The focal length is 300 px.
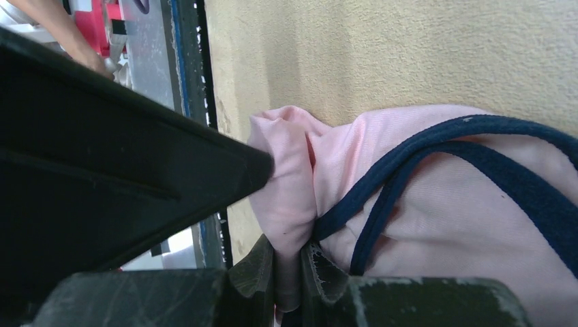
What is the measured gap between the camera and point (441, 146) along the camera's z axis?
77 millimetres

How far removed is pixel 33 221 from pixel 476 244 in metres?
0.113

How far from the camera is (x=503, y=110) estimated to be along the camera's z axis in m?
0.070

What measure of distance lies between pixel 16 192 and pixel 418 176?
0.104 m

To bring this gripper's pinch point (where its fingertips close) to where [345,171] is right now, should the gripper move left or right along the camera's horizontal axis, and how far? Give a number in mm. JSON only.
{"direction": "right", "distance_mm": 21}

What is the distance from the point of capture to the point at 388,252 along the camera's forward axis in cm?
10.0

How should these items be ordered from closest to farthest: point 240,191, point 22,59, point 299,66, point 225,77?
point 22,59, point 240,191, point 299,66, point 225,77

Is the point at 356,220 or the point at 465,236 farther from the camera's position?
the point at 356,220

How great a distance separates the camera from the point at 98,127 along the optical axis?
0.252ft

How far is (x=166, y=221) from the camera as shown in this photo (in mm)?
92

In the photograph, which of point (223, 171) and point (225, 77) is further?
point (225, 77)

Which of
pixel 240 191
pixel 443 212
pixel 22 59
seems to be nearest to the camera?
pixel 22 59

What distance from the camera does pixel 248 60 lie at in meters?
0.183

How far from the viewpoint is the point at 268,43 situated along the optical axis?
0.158 meters

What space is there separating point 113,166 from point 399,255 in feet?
0.298

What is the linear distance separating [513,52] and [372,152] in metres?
0.045

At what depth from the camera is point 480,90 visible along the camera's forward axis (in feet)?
0.242

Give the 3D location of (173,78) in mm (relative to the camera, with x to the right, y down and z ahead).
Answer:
(-135, -99, 329)

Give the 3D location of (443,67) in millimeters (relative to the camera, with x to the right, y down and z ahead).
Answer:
(41, -27, 81)

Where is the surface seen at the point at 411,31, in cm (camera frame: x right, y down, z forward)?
(3.5, -4.0, 8.7)

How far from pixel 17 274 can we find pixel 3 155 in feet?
0.101

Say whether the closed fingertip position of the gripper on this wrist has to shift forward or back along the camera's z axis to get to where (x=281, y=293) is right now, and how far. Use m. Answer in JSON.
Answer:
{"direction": "back", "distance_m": 0.028}

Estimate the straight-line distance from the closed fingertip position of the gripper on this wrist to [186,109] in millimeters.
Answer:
219

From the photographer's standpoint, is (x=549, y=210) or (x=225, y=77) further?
(x=225, y=77)

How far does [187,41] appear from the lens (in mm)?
278

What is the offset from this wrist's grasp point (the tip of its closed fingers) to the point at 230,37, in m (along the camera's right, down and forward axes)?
(-0.041, -0.124, 0.054)
